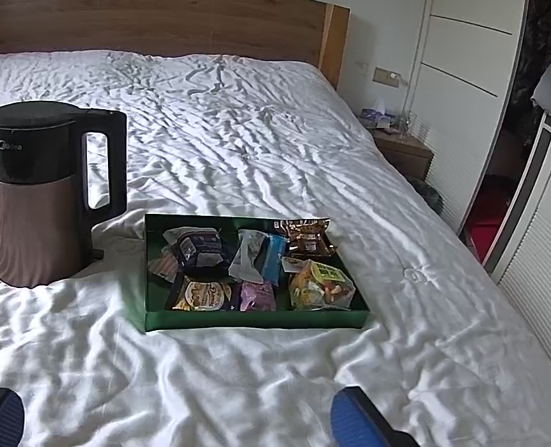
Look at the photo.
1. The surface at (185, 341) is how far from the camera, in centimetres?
The camera is 42.4 cm from the surface at (185, 341).
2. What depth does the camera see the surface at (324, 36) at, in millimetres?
Roughly 1818 mm.
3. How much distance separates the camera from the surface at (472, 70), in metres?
Its depth is about 1.601 m.
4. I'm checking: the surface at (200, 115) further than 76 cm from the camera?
Yes
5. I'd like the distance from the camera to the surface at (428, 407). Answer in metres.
Approximately 0.420 m.
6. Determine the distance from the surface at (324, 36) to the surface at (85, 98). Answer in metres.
I get 1.199 m.
